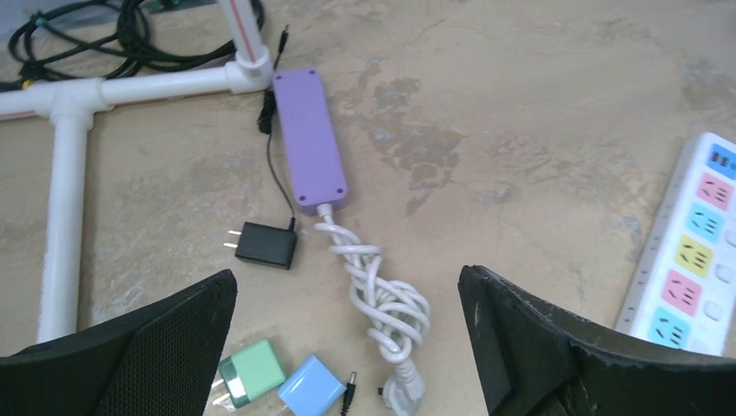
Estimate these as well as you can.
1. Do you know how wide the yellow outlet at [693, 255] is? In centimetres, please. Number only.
3.3
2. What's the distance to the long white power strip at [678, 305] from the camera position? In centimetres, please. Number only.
34.4
